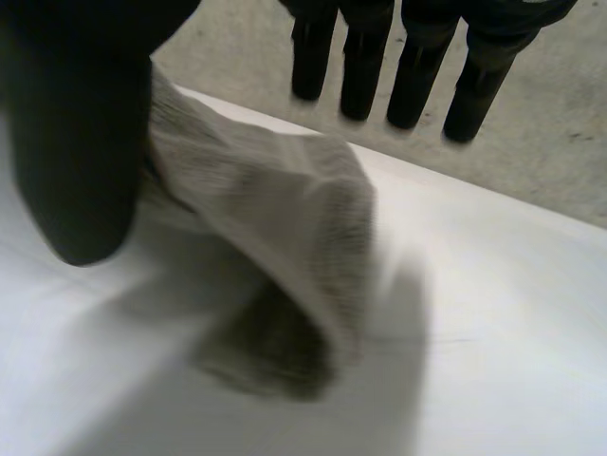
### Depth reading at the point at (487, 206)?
50.7 cm.

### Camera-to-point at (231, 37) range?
63.3 cm.

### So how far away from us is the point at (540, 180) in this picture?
55.9 cm.

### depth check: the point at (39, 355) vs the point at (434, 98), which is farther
The point at (434, 98).

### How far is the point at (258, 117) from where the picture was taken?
63.8 cm.

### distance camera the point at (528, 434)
23.6 cm.

